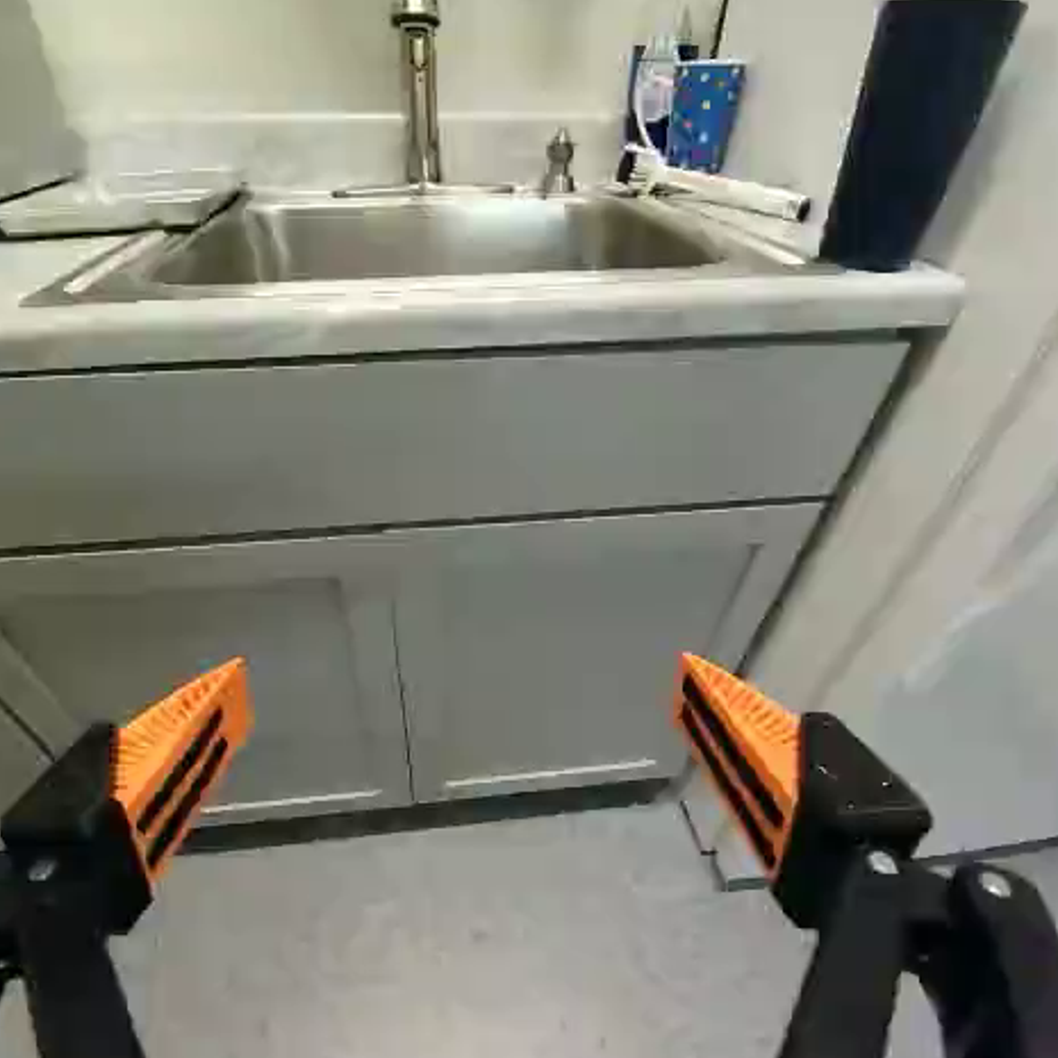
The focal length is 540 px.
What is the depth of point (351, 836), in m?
0.879
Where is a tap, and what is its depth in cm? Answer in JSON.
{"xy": [415, 94], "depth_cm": 67.1}
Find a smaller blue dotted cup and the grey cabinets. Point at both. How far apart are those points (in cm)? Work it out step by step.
Smaller blue dotted cup: pixel (706, 112), depth ~ 68.8 cm
Grey cabinets: pixel (597, 640), depth ~ 65.3 cm
Difference in the image plane ~ 68.7 cm
Depth difference = 68.8 - 65.3 = 3.5 cm
Total distance = sqrt(difference in the image plane**2 + depth difference**2) = sqrt(68.7**2 + 3.5**2) = 68.8 cm
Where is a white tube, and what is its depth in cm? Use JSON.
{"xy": [731, 194], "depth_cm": 66.0}
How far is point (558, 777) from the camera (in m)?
0.853
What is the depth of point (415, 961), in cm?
75.0
